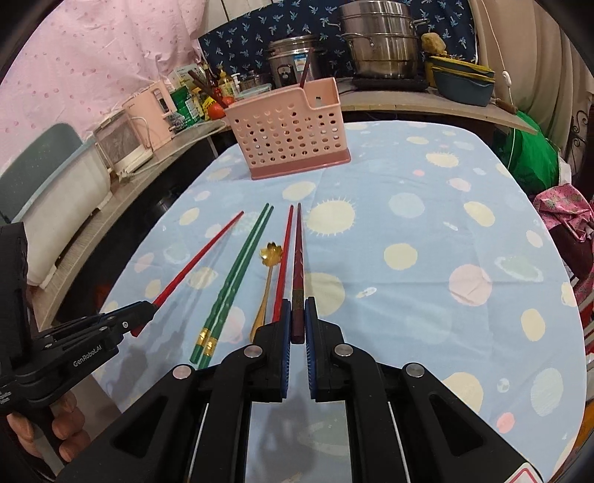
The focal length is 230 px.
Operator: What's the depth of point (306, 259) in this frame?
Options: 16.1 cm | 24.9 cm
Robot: 24.9 cm
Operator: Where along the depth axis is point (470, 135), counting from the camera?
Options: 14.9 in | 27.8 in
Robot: 14.9 in
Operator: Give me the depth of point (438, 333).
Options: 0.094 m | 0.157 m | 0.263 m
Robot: 0.157 m
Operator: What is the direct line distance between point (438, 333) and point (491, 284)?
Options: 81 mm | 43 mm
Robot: 81 mm
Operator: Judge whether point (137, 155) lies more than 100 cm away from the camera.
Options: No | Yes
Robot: No
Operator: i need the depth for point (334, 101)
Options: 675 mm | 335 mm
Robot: 335 mm
